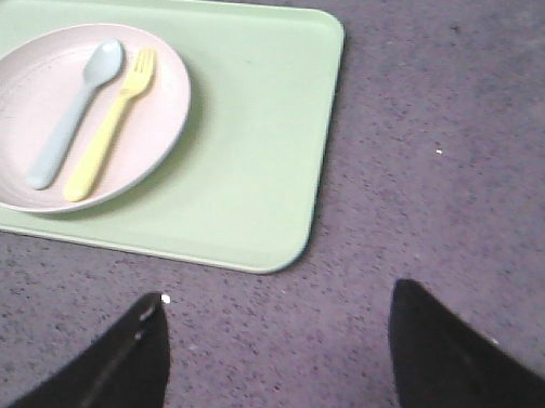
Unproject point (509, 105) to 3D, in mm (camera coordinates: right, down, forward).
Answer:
(194, -81, 436)

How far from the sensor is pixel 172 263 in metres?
0.39

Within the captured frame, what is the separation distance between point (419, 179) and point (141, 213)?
0.708ft

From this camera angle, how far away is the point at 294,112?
0.45 metres

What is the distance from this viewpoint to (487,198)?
1.300 feet

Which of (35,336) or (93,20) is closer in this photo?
(35,336)

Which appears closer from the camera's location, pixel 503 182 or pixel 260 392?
pixel 260 392

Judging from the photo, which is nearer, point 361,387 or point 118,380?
point 118,380

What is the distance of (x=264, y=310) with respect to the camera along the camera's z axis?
14.50 inches

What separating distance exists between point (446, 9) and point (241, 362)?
1.219 ft

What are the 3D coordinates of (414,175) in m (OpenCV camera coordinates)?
(0.109, -0.022, 0.411)

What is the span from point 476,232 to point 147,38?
12.77 inches

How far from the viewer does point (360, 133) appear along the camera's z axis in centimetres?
43.5

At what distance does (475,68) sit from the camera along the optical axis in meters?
0.46

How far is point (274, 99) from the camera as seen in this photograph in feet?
1.51

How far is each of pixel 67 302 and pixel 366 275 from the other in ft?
0.69

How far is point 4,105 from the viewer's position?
0.48m

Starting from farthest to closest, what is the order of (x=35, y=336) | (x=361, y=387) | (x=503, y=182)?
(x=503, y=182) → (x=35, y=336) → (x=361, y=387)

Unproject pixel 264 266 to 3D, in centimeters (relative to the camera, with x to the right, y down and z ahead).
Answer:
(-0.5, 4.3, 36.9)

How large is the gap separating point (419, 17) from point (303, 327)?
1.030ft

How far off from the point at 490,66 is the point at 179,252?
0.31m

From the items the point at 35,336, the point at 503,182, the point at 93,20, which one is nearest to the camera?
the point at 35,336

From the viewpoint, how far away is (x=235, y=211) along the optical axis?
406 mm
